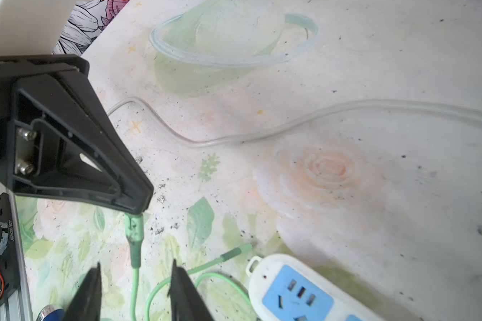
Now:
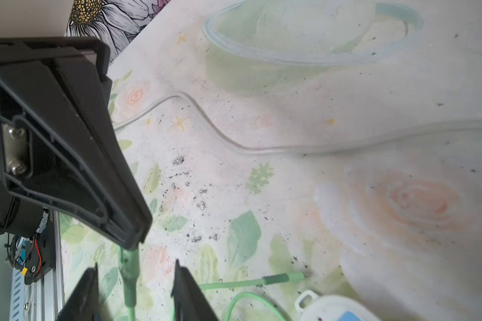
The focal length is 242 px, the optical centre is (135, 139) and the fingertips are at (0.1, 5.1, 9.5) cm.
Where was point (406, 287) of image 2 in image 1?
[325, 237]
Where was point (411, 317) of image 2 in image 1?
[330, 261]
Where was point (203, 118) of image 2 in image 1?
[157, 119]
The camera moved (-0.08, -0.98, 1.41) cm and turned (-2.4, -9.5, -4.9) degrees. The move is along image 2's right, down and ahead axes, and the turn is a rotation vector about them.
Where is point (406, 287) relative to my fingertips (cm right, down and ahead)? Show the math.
Match in image 1: (325, 237)
Lens distortion: small, but non-square pixels can throw off triangulation
Depth by eye ≈ 16.7 cm
Right of the camera ≈ 18.8 cm
Down from the camera ≈ 9.5 cm
From the fingertips = (right, down, depth) − fingertips = (18.8, 9.5, 16.7) − (0.1, 5.1, 9.5) = (18.7, 4.4, 7.2) cm
Between the fingers? no
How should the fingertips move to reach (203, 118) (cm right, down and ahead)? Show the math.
Match in image 1: (157, 119)
Lens distortion: small
Without the rotation = (157, 119) rotated by (2.4, 9.5, 4.9) degrees = (201, 112)
Disparity in y = 112 − 118 = -6 px, too small to triangulate
Depth by eye ≈ 33.6 cm
Right of the camera ≈ 9.5 cm
Down from the camera ≈ -2.7 cm
From the fingertips = (right, down, depth) − fingertips = (9.5, -2.7, 33.6) − (0.1, 5.1, 9.5) = (9.4, -7.8, 24.1) cm
Between the fingers? no
